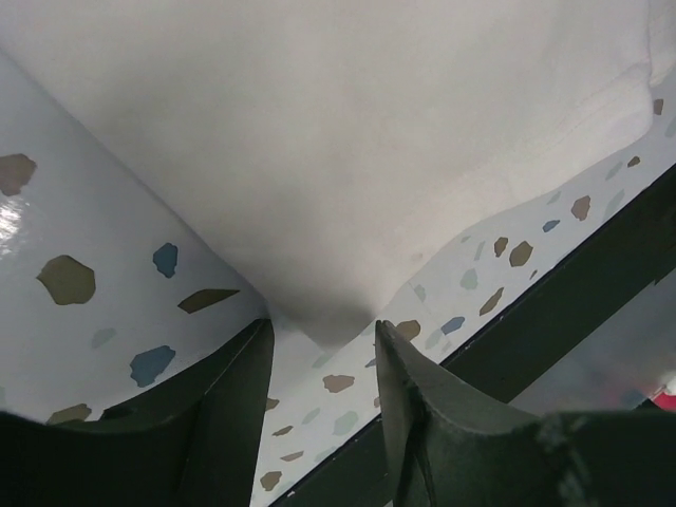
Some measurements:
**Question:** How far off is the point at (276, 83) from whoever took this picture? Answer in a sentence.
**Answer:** From where the picture was taken, the point at (276, 83) is about 10.3 centimeters away.

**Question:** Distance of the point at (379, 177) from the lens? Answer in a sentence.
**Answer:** The distance from the camera to the point at (379, 177) is 13.6 centimeters.

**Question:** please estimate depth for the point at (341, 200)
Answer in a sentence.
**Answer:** The point at (341, 200) lies at roughly 13.4 centimeters from the camera.

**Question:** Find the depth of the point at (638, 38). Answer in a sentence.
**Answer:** The distance between the lens and the point at (638, 38) is 14.0 centimeters.

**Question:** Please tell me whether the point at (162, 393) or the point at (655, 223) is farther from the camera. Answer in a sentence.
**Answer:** Out of the point at (162, 393) and the point at (655, 223), the one further from the camera is the point at (655, 223).

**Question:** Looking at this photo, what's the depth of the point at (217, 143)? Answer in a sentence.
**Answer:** From the viewpoint of this photo, the point at (217, 143) is 10.5 centimeters away.

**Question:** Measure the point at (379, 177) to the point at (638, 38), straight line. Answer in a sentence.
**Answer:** The point at (638, 38) lies at a distance from the point at (379, 177) of about 10.2 centimeters.

